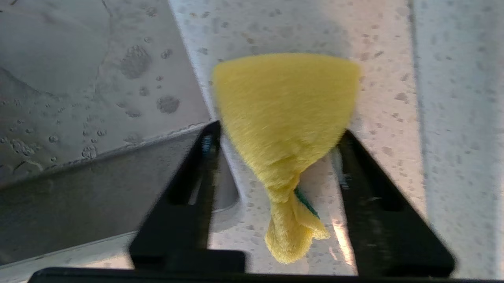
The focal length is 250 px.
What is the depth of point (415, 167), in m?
0.14
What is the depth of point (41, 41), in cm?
32.6
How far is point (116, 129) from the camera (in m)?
0.35
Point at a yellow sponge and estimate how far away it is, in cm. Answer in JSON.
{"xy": [286, 92], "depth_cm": 9.9}
